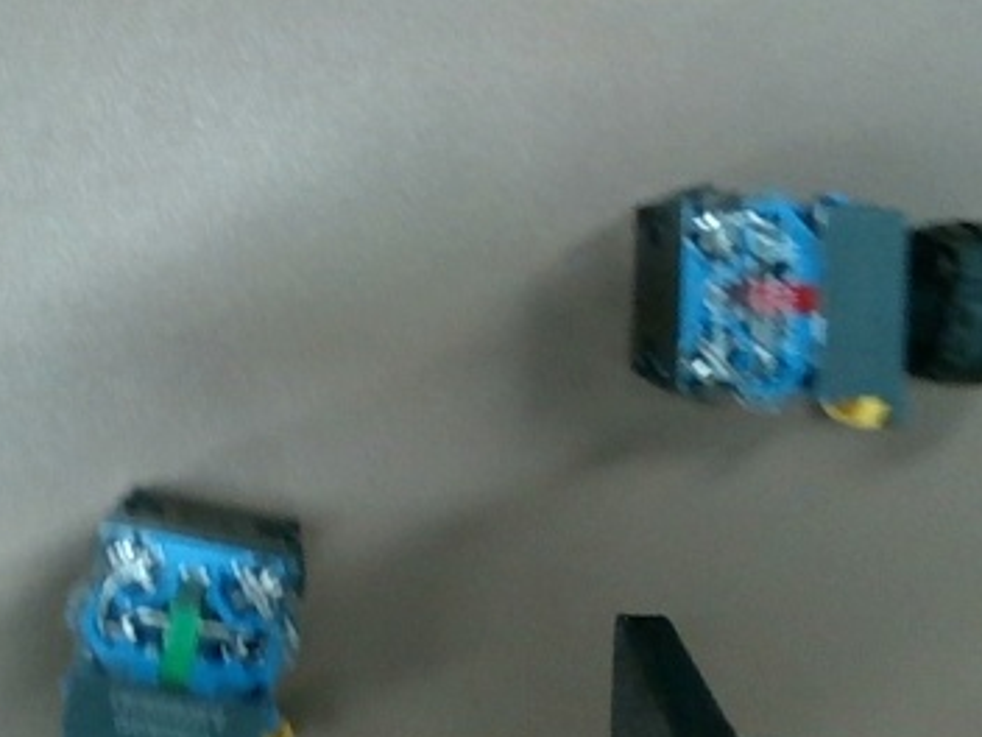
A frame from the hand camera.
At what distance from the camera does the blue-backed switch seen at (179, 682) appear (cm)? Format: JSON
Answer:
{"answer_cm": 17.4}
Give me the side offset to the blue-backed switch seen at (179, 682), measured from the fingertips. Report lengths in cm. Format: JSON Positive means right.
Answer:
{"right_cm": -2.0}
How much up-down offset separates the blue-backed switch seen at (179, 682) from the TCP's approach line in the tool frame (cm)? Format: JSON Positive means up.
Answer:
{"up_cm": -1.2}
